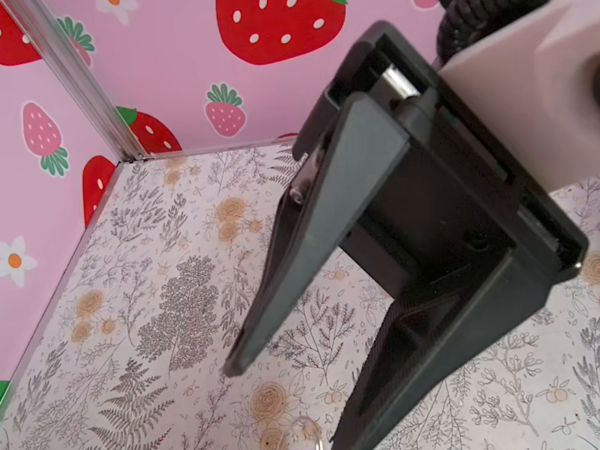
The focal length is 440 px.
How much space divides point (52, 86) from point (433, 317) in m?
0.733

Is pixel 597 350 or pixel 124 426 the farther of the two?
pixel 124 426

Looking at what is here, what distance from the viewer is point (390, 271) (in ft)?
0.575

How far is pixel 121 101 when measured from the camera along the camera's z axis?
2.557ft

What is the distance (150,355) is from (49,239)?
0.272m

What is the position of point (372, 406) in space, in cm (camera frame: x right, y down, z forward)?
(2.3, 5.3, 12.9)

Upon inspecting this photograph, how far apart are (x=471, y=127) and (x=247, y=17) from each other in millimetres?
553

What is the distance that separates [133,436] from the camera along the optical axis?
452 millimetres

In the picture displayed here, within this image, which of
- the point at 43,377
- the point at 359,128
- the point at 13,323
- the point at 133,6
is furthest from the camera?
the point at 133,6

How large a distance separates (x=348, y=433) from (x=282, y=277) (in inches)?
2.02

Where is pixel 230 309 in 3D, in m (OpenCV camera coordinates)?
(-0.083, 0.097, 0.522)

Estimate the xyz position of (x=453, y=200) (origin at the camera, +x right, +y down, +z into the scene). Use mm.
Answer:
(50, -6, 140)

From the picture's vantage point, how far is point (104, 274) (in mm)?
625

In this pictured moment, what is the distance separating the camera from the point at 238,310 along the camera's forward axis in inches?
20.39

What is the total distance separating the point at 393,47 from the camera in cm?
14.4

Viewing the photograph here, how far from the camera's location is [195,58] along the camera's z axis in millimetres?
695

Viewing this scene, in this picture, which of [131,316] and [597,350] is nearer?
[597,350]

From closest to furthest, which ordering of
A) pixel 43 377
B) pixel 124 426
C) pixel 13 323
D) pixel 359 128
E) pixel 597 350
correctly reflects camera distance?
pixel 359 128 < pixel 597 350 < pixel 124 426 < pixel 43 377 < pixel 13 323

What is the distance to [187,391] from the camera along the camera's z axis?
46.8 cm

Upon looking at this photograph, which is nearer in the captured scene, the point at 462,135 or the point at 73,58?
the point at 462,135

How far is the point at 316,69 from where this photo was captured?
67.1cm

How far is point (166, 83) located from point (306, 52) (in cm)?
23.1

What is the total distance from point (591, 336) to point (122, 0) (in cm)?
68.5
